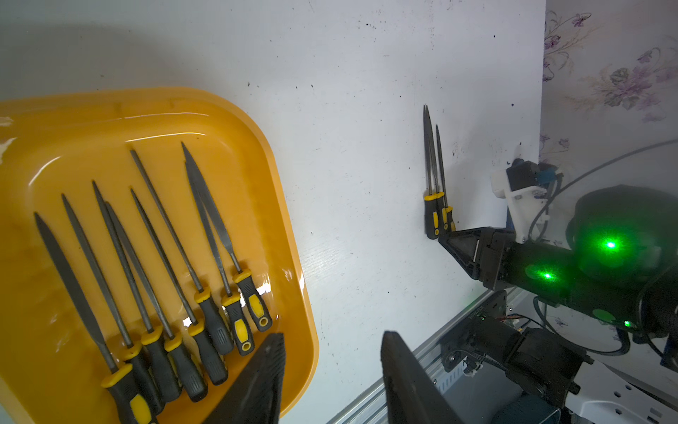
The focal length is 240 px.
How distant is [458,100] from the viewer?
0.354 m

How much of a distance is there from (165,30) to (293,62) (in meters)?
0.101

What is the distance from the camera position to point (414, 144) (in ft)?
1.060

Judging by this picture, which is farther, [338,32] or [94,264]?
[338,32]

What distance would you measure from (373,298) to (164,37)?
336 millimetres

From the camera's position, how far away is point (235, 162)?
214mm

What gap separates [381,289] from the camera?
0.335 meters

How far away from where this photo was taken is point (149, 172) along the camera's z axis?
186mm

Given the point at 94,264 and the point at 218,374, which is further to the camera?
the point at 218,374

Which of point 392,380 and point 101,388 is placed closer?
point 392,380

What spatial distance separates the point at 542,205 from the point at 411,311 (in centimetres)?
22.1

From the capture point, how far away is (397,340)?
86 millimetres

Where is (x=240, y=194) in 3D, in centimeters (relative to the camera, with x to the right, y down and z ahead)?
(-8.8, -1.3, 22.1)

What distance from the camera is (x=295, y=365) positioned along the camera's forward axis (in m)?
0.227

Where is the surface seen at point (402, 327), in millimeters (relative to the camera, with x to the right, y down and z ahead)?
(105, 172, 369)

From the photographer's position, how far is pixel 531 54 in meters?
0.433

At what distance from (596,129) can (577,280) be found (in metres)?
0.443
